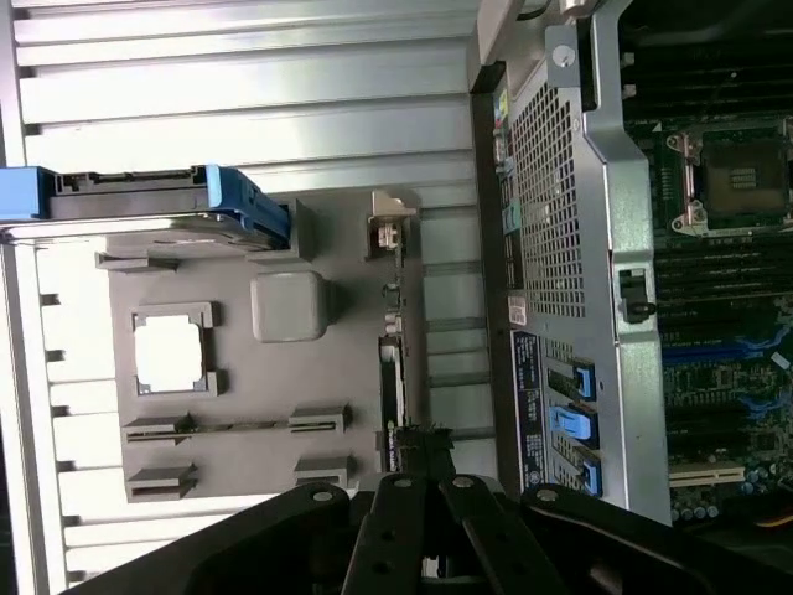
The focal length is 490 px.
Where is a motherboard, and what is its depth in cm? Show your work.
Location: (720, 170)
Endpoints: (710, 118), (728, 508)
Size in the image = √((728 - 710)² + (508 - 118)²) = 390 px
True size ≈ 26.6 cm
Distance = focal length · true size / size in the image = 490 · 26.6 / 390 = 33.4 cm
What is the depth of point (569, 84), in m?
0.191
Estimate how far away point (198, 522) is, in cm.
34.9
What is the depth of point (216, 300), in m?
0.338
